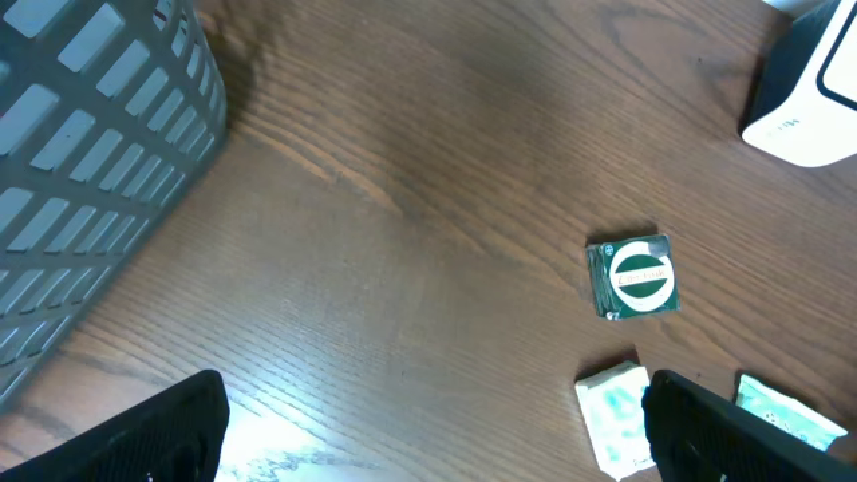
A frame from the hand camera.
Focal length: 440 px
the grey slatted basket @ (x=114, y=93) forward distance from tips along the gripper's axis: 11.1 cm.
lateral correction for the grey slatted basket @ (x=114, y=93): Left.
